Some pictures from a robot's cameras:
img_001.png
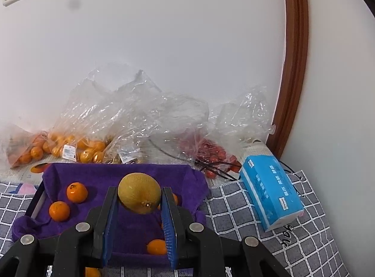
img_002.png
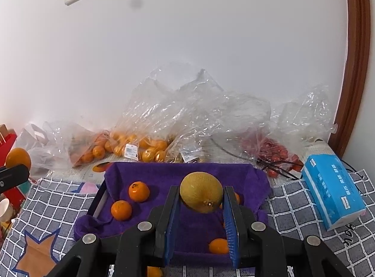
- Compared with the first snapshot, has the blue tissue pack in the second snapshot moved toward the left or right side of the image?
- right
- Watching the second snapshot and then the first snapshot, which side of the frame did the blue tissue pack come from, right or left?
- right
